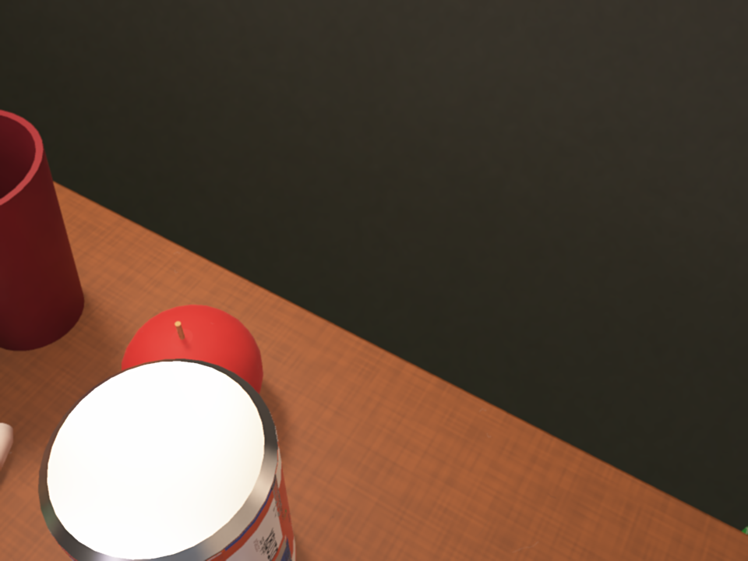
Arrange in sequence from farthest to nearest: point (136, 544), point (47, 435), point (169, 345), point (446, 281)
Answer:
point (446, 281) → point (47, 435) → point (169, 345) → point (136, 544)

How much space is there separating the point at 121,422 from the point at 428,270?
672 millimetres

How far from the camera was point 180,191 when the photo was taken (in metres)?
1.068

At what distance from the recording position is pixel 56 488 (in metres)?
0.219

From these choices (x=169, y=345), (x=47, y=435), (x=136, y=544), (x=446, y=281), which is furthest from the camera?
(x=446, y=281)

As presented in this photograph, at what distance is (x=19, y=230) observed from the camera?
1.031ft

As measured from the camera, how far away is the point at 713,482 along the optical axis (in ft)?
2.874

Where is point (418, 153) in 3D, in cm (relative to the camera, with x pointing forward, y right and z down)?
(76.0, 4.7, -13.2)

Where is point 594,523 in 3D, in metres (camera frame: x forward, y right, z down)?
(0.329, 0.100, 0.110)

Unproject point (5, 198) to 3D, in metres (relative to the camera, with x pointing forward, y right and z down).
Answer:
(0.300, -0.152, -0.034)

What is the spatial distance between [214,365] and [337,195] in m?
0.642

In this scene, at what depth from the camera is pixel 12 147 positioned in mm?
346

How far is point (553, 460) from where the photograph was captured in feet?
1.141

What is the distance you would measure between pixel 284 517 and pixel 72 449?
7.6 cm

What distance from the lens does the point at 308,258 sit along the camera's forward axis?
101.0 centimetres

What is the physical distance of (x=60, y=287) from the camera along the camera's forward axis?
0.361m

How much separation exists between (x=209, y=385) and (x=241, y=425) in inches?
0.74

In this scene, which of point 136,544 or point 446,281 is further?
point 446,281

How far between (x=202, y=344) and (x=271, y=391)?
6.4 centimetres

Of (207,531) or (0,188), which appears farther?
(0,188)

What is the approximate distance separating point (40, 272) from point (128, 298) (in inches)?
2.59

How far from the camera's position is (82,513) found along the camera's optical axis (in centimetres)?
21.5
